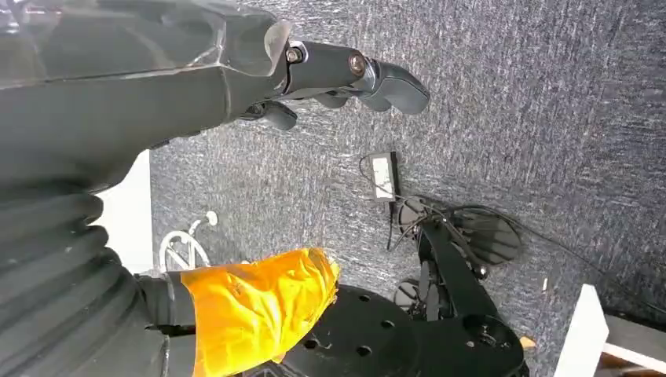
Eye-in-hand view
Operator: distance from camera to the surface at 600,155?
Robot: approximately 535mm
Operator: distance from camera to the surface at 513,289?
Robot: approximately 639mm
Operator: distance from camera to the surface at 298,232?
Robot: approximately 894mm
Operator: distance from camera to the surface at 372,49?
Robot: approximately 704mm
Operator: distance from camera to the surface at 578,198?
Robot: approximately 560mm
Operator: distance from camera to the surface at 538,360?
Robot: approximately 639mm
